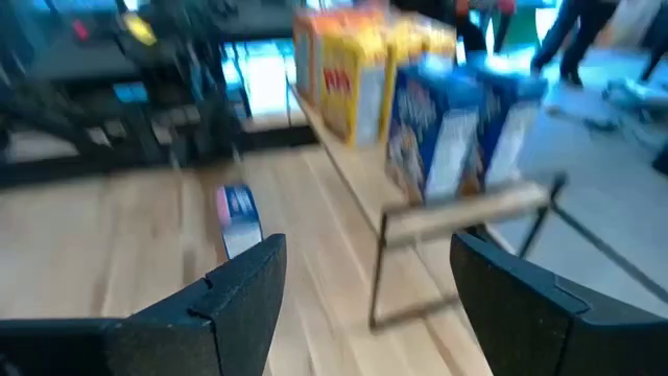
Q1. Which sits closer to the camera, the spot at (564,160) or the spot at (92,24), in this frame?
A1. The spot at (92,24)

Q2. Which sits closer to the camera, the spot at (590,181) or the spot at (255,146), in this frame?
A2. The spot at (255,146)

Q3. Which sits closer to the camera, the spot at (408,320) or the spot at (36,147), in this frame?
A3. The spot at (408,320)

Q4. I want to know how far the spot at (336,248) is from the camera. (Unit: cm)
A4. About 48.8 centimetres

